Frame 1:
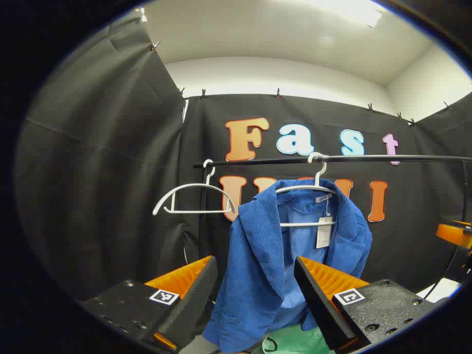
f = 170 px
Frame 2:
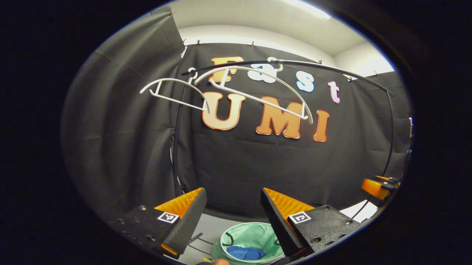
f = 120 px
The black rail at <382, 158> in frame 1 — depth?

10.7 inches

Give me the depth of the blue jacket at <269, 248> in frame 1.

9.7 inches

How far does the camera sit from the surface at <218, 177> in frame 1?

36.5 inches

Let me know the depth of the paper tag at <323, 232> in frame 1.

13.4 inches

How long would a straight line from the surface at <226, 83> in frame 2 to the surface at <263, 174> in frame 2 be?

32.9 inches

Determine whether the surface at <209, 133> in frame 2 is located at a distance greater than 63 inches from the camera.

No

